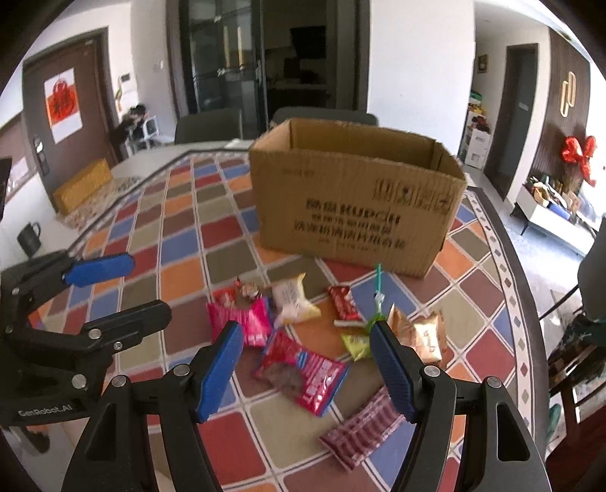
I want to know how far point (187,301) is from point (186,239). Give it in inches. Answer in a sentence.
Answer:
The distance of point (187,301) from point (186,239) is about 5.2 in.
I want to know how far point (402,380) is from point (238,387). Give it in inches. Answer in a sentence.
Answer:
The distance of point (402,380) from point (238,387) is about 7.1 in.
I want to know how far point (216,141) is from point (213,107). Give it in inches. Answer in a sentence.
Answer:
The distance of point (216,141) from point (213,107) is about 46.6 in.
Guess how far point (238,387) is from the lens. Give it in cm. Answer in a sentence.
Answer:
Point (238,387) has a depth from the camera of 19.6 cm.
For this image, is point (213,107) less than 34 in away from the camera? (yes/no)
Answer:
no
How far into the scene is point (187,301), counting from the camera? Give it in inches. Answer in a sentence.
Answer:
Point (187,301) has a depth from the camera of 10.5 in.
